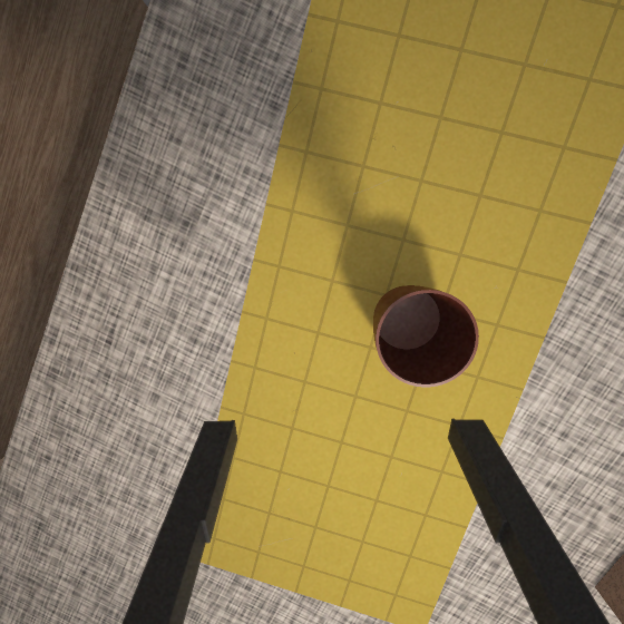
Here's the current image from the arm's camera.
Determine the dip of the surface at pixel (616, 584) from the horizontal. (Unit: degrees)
90
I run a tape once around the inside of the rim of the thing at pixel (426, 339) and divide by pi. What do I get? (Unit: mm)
48
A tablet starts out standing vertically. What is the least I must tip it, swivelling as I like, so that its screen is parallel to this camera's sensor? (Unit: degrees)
79
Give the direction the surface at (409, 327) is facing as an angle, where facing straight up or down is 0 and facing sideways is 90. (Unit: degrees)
0
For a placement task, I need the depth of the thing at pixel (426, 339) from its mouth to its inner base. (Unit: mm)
55
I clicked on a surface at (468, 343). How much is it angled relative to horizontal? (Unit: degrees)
89
